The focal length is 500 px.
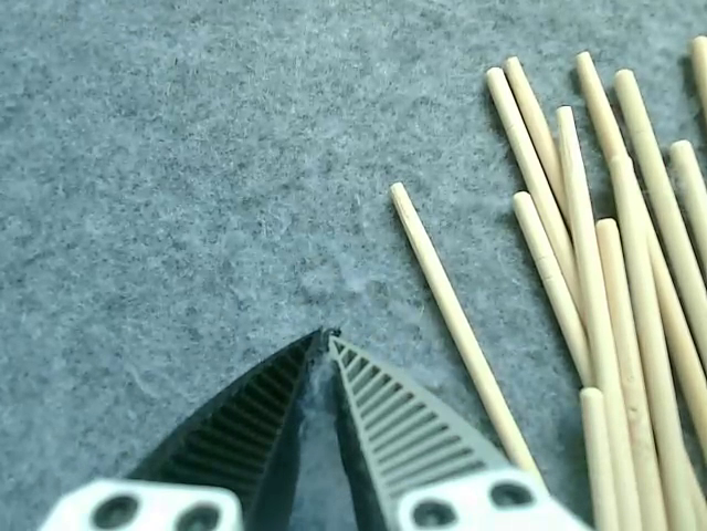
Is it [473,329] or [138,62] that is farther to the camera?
[138,62]

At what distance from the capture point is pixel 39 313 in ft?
0.50

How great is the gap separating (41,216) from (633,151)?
18.3cm

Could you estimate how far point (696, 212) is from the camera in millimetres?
139

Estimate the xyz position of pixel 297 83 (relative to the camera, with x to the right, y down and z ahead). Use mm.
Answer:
(-18, -59, 162)

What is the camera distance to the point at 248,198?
15.5cm

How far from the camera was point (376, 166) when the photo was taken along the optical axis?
0.15 m

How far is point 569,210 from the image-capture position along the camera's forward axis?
0.14m

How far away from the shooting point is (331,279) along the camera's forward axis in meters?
0.15

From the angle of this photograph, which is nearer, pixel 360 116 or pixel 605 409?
pixel 605 409

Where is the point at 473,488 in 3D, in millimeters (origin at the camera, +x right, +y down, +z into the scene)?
(18, 34, 76)

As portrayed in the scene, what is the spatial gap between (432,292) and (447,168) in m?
0.04

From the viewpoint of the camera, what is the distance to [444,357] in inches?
5.53

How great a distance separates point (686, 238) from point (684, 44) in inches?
2.51

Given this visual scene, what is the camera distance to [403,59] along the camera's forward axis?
0.16 meters

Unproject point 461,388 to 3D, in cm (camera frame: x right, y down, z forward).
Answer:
(3.0, 3.4, 13.9)

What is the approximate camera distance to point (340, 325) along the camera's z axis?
145mm

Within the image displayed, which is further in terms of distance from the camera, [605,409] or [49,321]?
[49,321]

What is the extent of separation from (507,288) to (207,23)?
13.1 cm

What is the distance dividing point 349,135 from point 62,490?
133 mm

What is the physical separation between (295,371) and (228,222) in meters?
0.06
